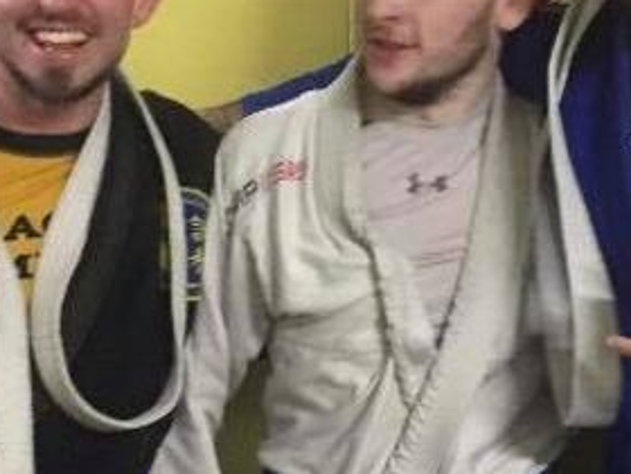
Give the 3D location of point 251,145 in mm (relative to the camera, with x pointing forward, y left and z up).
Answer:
(1843, 74, 106)

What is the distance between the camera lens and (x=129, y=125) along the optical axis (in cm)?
180

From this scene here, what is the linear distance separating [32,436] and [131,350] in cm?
14

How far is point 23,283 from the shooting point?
173cm

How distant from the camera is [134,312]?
1758 mm

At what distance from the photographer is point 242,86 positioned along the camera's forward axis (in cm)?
207

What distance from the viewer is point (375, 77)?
5.72ft

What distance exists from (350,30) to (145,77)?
275 millimetres

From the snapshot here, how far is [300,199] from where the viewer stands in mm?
1795

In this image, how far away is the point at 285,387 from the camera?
1830 millimetres

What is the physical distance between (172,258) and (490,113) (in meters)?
0.40

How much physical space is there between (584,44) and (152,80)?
59cm

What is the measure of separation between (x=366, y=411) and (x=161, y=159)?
0.36 metres

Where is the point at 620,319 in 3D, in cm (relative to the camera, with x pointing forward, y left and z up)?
(169, -33, -9)

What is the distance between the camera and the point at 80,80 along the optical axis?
1708 millimetres

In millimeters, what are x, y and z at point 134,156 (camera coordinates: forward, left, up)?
(1783, 202, 89)

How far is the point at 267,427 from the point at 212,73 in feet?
1.55

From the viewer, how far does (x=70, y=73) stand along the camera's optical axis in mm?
1699
